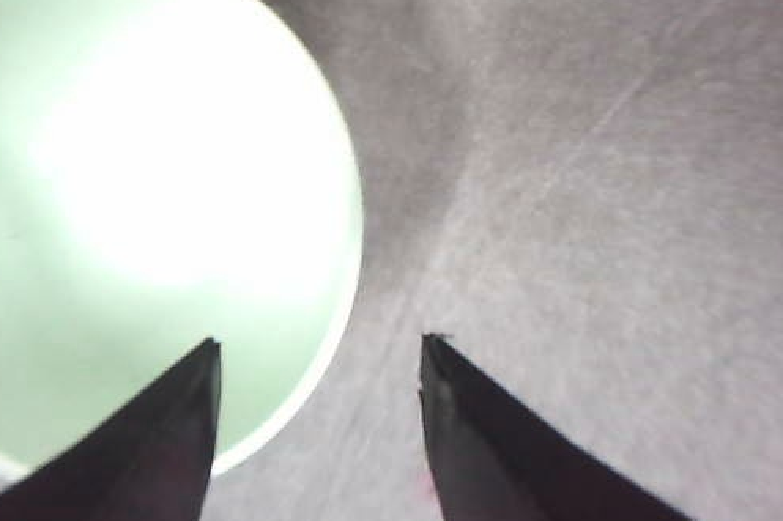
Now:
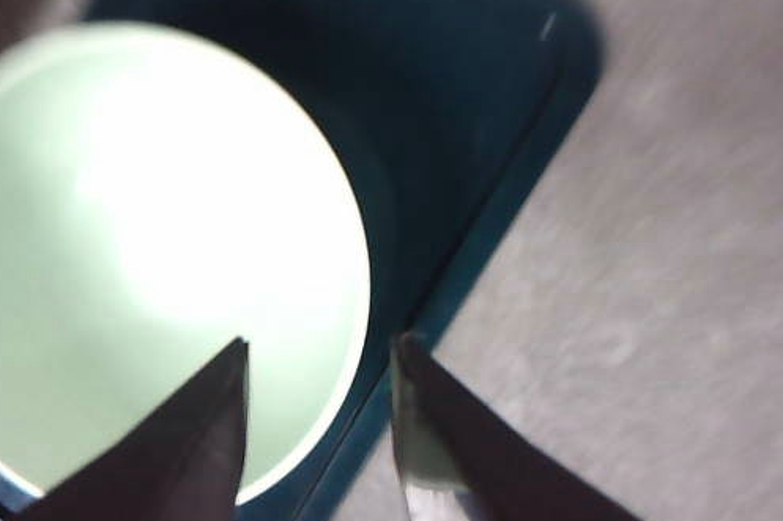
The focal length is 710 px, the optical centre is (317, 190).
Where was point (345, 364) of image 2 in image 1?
moved
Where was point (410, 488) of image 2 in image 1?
on the gripper
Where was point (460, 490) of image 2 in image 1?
on the gripper
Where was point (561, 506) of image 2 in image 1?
on the gripper
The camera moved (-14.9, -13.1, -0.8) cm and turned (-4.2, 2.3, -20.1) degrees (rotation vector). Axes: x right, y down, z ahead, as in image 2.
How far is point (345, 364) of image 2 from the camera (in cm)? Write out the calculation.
In image 1: it moved, so can't triangulate
Depth by eye ~ 18.5 cm
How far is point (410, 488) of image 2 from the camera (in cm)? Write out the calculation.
In image 1: it moves with the camera, so can't triangulate
Depth by eye ~ 10.6 cm
